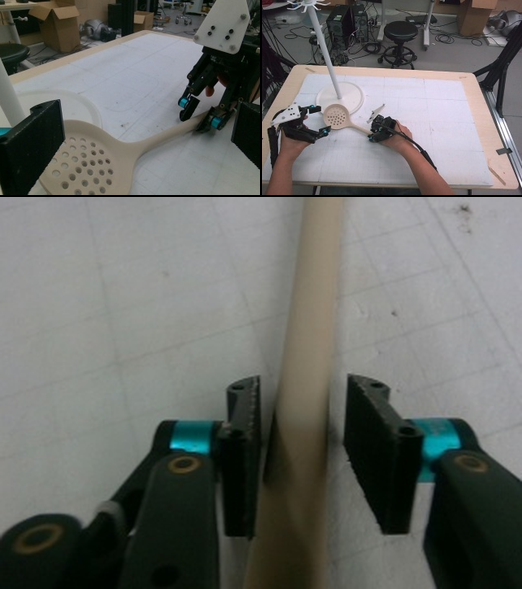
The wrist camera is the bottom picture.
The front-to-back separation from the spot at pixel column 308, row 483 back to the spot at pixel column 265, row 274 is 1.7 inches.
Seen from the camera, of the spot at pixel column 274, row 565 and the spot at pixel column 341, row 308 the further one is the spot at pixel column 341, row 308.
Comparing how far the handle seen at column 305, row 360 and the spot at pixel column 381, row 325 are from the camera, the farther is the spot at pixel column 381, row 325.
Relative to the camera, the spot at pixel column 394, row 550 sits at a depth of 3.9 inches.
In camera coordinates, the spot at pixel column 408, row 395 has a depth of 4.4 inches.
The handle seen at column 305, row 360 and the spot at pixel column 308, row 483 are 1.2 inches apart.
